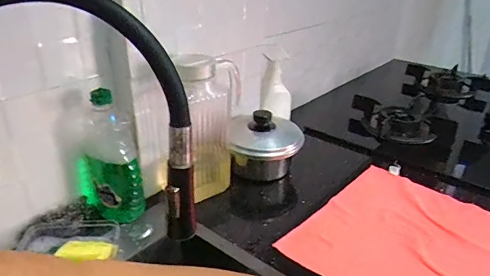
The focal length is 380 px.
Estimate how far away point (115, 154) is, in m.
0.586
